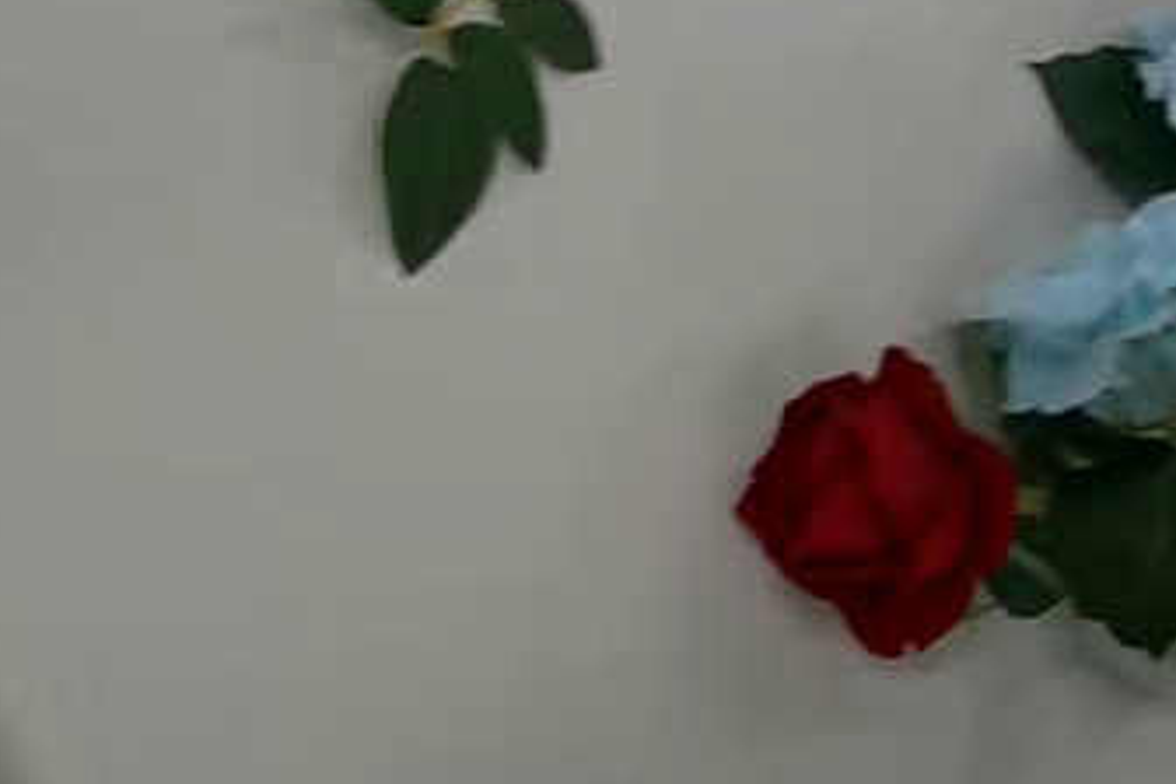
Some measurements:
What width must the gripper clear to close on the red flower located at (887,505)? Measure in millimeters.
About 81 millimeters, judging by the image.
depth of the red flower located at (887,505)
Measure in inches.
About 16.3 inches from the camera.
